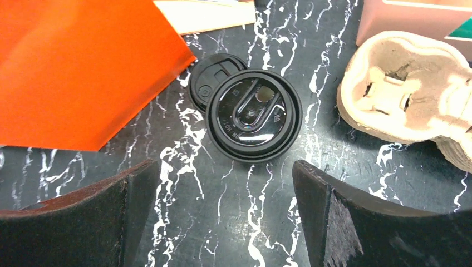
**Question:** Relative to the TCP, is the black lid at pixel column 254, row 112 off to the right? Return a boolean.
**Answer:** true

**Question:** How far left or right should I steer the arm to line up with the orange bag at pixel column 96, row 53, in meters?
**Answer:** 0.126 m to the left to line up with the orange bag at pixel column 96, row 53.

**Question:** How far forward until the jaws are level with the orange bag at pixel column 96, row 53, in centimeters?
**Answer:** Approx. 12.9 cm.

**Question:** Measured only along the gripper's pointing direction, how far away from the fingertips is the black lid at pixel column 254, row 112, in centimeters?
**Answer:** Looks like 7.0 cm.

